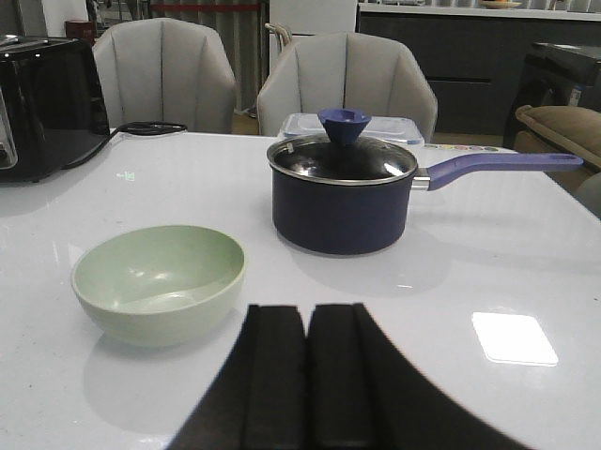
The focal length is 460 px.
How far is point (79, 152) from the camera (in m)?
0.738
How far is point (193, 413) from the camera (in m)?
0.076
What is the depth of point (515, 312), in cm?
43.4
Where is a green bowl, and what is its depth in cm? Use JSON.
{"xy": [159, 281], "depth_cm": 45.9}
